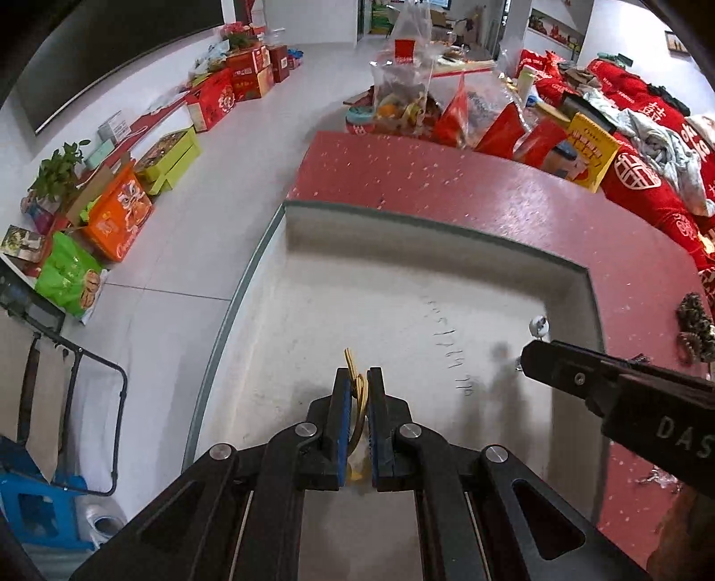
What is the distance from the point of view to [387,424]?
0.077m

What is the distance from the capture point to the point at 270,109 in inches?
56.62

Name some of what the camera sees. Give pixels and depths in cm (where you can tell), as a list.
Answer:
- shallow white box (577, 286): 14.6 cm
- yellow box (590, 152)
- plastic bag (407, 76): 45.5 cm
- blue stool (36, 505)

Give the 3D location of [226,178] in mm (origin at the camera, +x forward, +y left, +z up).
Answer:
(1067, 616, 587)

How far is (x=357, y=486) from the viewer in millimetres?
112

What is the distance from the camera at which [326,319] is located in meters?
0.154

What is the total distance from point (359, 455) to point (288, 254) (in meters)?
0.125

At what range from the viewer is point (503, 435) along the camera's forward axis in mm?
124

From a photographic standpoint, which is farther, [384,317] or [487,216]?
[487,216]

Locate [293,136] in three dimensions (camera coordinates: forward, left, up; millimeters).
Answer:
(1225, 350, 889)

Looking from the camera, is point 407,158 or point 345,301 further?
point 407,158

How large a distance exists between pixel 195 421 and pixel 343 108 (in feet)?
6.003

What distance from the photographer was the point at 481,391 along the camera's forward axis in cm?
13.6

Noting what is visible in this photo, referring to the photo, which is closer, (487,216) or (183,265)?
(487,216)

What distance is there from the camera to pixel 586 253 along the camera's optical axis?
19.5 cm

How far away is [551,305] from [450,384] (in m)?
0.097

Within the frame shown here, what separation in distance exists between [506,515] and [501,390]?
0.109 m

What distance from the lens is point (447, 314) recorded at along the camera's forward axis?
0.514 ft
